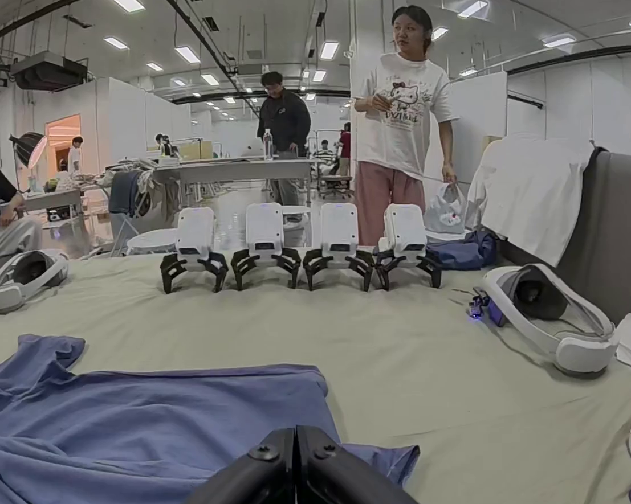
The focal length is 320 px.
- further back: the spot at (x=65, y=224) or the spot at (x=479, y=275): the spot at (x=65, y=224)
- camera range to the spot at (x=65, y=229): 4.44 m
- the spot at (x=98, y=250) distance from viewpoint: 2.62 m
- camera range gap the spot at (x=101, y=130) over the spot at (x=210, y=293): 5.02 m
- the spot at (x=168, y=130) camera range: 7.24 m
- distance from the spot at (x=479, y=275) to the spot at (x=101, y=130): 7.55 m
